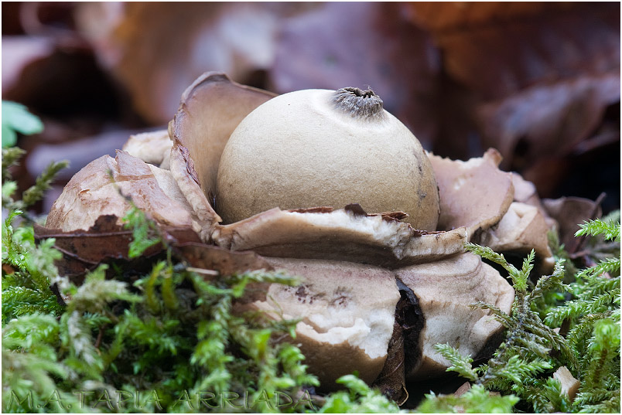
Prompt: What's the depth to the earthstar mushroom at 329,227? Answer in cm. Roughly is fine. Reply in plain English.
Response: The earthstar mushroom at 329,227 has a depth from the camera of 13 centimeters.

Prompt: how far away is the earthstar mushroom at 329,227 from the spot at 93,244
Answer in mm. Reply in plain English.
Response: The Euclidean distance from the spot at 93,244 to the earthstar mushroom at 329,227 measures 35 millimeters.

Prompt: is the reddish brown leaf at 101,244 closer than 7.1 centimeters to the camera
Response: nope

